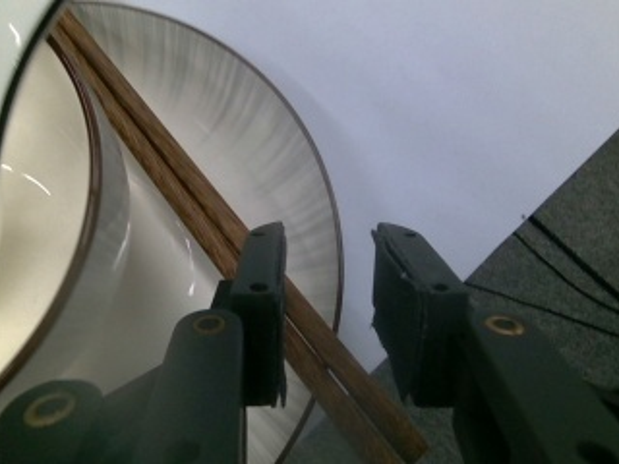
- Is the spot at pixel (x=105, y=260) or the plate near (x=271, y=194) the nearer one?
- Pretty sure it's the spot at pixel (x=105, y=260).
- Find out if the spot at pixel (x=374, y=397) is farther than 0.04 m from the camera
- Yes
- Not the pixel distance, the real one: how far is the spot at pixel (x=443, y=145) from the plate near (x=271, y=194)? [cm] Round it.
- roughly 8 cm
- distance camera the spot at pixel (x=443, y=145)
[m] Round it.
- That's 0.17 m.
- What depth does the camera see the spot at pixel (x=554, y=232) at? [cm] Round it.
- It's roughly 85 cm from the lens.
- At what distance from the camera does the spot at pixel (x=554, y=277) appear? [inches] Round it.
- 33 in or so.
